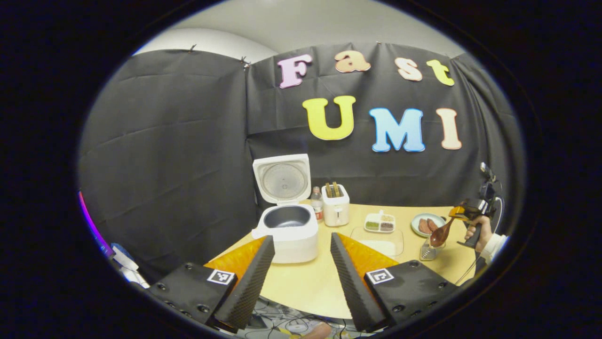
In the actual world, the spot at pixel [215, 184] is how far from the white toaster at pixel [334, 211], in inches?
33.0 in.
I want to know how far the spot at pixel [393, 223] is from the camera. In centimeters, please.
64.8 cm.
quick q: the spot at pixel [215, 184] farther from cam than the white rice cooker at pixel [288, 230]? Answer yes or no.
Yes.
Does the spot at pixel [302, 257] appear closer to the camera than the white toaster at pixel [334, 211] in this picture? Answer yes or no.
Yes.
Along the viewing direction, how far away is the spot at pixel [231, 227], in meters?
1.054 m.
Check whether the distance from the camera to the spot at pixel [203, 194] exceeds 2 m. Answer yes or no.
No.
